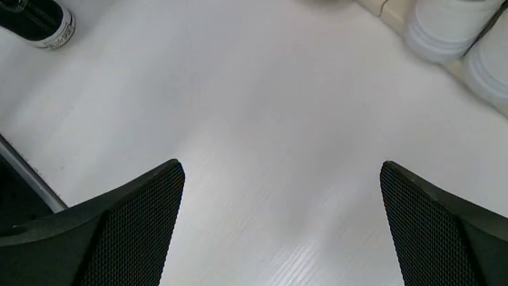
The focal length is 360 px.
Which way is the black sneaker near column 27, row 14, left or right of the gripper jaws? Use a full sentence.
Aligning the TCP with the black sneaker near column 27, row 14 requires a shift to the left.
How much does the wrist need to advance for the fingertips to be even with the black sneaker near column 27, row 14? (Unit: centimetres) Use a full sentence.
Looking down the gripper's axis, the fingertips are behind the black sneaker near column 27, row 14 by 28.0 cm.
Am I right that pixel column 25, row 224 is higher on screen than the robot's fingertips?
No.
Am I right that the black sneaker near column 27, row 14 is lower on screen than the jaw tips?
No.
